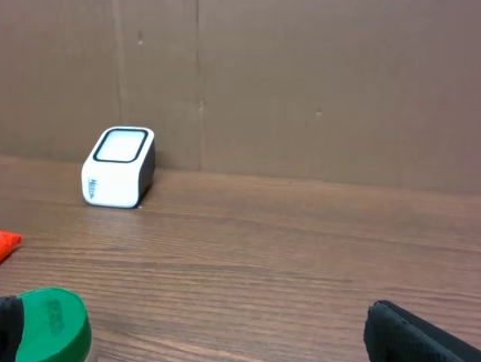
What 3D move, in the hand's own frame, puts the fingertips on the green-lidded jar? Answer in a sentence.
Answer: The move is 81 millimetres left, 108 millimetres down and 75 millimetres forward.
